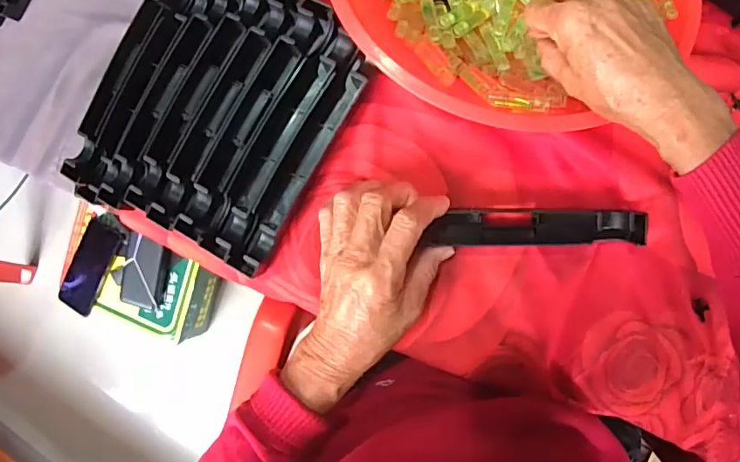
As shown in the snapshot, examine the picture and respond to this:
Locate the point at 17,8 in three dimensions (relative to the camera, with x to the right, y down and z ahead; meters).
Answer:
(-0.343, -0.234, 0.414)

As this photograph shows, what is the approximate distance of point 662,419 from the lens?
378mm

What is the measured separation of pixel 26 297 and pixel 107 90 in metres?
0.90

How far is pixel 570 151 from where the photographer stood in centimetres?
37.0

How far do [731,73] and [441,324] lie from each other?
322mm

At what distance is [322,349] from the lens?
35.2 centimetres

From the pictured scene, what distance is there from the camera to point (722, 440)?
37.8cm

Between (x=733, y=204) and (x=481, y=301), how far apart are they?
0.640 feet

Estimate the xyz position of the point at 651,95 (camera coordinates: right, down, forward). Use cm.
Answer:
(14.7, -7.7, 25.3)

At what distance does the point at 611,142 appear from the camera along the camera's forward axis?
370 millimetres

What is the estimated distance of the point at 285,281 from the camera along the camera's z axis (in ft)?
1.30

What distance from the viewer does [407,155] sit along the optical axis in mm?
388

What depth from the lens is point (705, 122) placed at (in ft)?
0.80

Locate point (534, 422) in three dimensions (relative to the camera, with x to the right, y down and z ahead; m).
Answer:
(0.110, 0.126, 0.332)

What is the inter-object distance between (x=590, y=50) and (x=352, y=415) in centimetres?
31.2

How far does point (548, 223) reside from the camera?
37.4 cm
